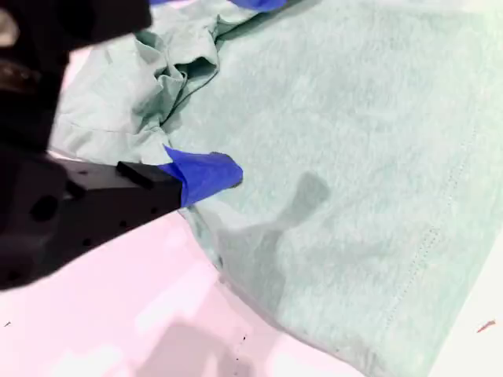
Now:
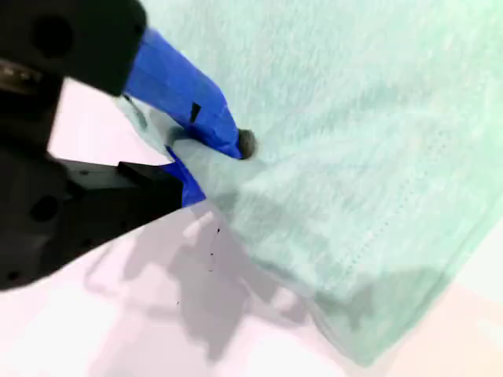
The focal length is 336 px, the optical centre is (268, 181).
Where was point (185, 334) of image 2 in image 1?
out of view
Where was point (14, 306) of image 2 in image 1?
out of view
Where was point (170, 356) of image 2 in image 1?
out of view
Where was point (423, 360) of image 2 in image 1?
out of view
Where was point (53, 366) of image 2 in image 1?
out of view
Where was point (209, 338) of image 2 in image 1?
out of view
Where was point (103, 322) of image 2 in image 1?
out of view
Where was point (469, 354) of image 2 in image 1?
out of view
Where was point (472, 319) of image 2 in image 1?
out of view
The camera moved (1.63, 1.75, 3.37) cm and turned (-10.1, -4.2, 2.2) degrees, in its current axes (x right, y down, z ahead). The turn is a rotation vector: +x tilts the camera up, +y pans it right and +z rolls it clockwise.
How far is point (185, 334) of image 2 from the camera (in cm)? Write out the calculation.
Same point in image 1: out of view, so can't triangulate
Depth by eye ≈ 9.4 cm
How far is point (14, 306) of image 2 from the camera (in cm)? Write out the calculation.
Same point in image 1: out of view, so can't triangulate
Depth by eye ≈ 12.9 cm
